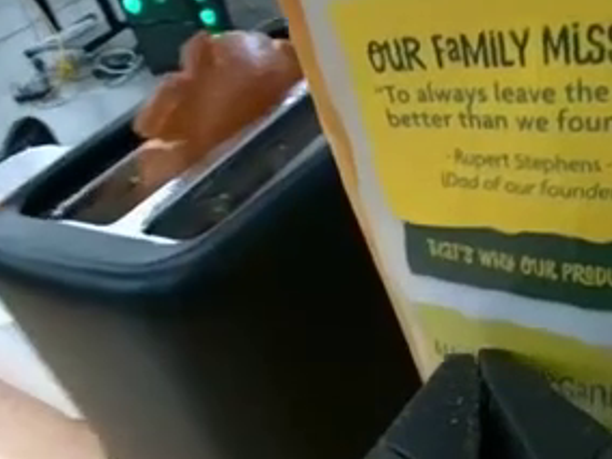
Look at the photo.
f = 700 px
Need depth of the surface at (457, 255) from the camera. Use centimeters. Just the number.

10.2

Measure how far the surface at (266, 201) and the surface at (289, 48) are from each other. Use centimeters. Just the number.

11.9

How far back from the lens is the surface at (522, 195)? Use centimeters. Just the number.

9.3

